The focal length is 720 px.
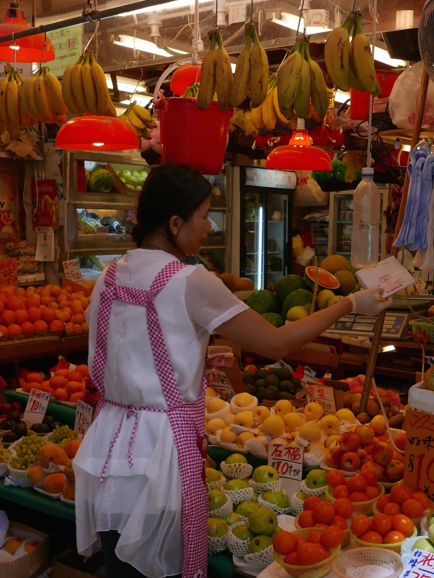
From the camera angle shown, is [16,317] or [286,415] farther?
[16,317]

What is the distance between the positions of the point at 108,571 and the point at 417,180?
74.7 inches

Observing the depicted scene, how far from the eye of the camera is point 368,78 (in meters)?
2.56

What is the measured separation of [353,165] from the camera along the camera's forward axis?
5881 millimetres

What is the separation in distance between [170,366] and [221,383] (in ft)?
6.07

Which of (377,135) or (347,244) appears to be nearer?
(377,135)

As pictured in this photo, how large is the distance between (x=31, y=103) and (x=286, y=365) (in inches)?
90.8

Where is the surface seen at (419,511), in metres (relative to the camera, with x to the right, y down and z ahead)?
(0.74, 0.81, 2.55)

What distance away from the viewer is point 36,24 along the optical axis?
5655mm

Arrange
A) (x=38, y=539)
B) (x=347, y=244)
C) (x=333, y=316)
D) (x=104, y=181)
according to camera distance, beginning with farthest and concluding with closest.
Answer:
(x=347, y=244), (x=104, y=181), (x=38, y=539), (x=333, y=316)

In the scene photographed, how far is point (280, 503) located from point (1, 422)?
205 centimetres

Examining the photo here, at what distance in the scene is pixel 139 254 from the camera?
2485 millimetres

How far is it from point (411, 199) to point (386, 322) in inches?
99.3

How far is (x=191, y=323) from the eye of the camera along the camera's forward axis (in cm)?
242

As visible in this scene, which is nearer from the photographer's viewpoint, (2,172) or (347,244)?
(2,172)

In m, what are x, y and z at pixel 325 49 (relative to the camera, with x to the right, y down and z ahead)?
(0.38, -0.84, 2.57)

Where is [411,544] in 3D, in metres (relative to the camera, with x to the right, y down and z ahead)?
(0.67, 0.87, 2.39)

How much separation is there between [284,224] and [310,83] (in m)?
8.14

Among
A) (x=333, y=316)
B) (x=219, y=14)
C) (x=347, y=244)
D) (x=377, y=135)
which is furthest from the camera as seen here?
(x=347, y=244)

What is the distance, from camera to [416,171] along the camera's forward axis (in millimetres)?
2840

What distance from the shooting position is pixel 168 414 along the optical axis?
2441mm

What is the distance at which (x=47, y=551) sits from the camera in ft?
11.3

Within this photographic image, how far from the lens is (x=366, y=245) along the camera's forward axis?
9.19 ft
